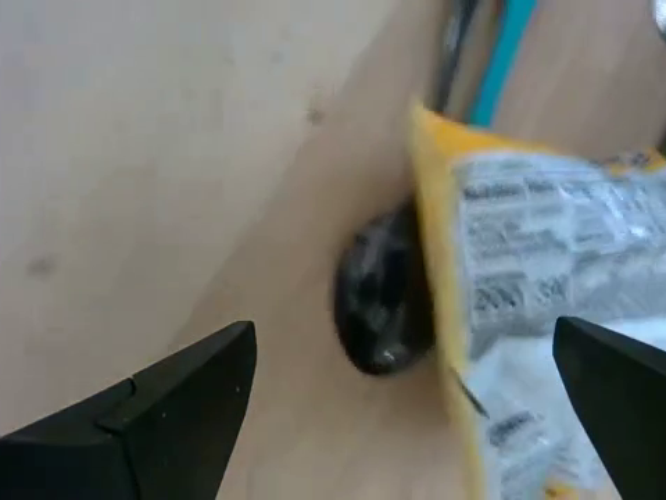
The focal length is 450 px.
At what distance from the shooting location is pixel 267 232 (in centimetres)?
13.4

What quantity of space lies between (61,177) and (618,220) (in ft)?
0.48

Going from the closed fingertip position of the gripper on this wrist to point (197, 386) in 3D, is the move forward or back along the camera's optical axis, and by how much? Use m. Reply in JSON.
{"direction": "back", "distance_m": 0.030}

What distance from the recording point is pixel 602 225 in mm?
118

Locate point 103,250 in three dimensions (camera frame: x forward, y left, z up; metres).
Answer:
(0.119, 0.059, 0.000)

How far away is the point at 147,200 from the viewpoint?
0.12 metres

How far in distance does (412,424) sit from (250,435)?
2.23 inches

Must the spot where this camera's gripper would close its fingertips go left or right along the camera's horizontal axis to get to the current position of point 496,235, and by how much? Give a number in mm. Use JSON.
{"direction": "right", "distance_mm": 22}

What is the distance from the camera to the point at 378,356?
5.36 inches

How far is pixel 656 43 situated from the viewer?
0.637 ft

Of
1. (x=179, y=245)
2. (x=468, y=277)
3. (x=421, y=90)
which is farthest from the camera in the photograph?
(x=421, y=90)

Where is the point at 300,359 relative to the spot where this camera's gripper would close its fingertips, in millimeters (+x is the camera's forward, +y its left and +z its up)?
(31, 27, -13)

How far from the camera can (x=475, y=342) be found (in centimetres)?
10.3

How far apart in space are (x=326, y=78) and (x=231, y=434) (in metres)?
0.10

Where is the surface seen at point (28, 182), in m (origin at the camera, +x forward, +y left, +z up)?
(0.113, 0.074, 0.016)

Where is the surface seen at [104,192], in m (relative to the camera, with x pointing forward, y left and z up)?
(0.119, 0.058, 0.015)

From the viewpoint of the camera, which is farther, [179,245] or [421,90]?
[421,90]

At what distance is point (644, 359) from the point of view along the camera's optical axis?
0.249 feet

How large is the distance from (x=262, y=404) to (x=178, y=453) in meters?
0.06

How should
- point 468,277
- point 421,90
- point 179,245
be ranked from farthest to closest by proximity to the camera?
point 421,90 → point 179,245 → point 468,277

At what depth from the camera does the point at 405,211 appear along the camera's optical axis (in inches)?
5.46

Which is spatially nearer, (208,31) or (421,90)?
(208,31)

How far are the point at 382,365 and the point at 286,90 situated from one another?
8.8 centimetres

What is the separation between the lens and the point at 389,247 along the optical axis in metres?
0.13

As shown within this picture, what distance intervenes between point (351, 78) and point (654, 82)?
0.15 meters

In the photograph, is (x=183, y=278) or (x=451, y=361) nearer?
(x=451, y=361)

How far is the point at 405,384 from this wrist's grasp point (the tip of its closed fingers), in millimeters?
53
